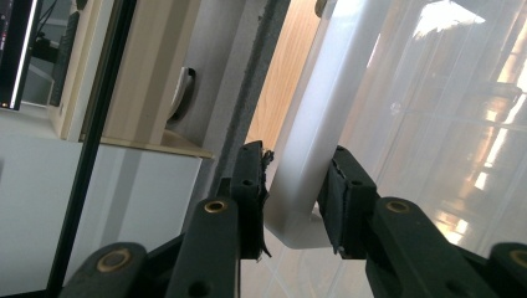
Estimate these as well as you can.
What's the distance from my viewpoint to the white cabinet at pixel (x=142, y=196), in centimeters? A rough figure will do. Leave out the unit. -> 137
